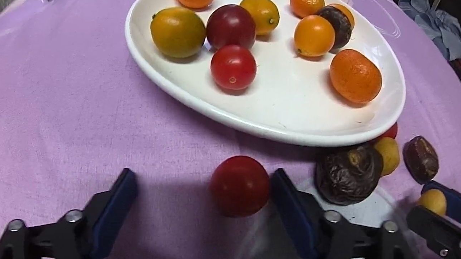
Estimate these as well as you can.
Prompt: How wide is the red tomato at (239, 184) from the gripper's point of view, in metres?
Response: About 0.029 metres across.

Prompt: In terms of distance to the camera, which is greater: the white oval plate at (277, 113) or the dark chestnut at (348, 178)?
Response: The more distant is the white oval plate.

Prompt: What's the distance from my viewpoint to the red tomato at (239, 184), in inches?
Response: Estimated at 3.7 inches.

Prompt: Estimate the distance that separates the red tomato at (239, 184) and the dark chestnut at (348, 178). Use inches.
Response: Around 2.5 inches, point to point.

